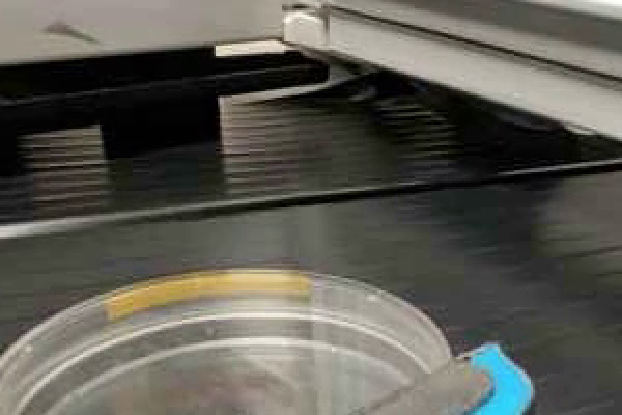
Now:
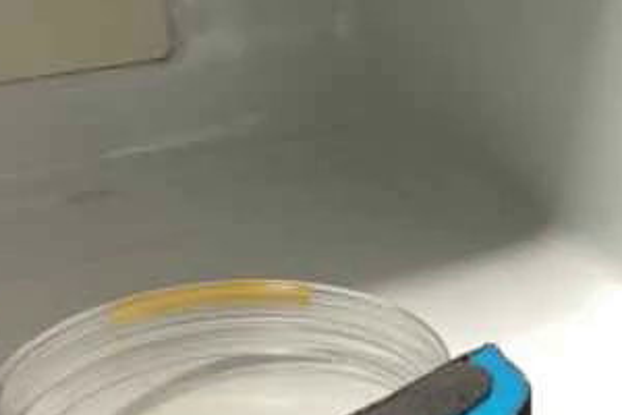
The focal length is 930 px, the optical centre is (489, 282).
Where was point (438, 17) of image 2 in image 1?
out of view
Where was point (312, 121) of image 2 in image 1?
out of view
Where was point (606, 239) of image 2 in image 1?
out of view
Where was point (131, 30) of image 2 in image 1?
out of view
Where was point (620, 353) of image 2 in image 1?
out of view
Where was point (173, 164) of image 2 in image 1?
out of view
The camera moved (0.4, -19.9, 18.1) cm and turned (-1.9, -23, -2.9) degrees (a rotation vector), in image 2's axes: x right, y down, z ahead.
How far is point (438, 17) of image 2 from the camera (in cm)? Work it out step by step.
Same point in image 1: out of view, so can't triangulate
Estimated depth ≈ 40.0 cm
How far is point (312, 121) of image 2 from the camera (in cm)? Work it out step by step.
Same point in image 1: out of view, so can't triangulate
Estimated depth ≈ 46.5 cm
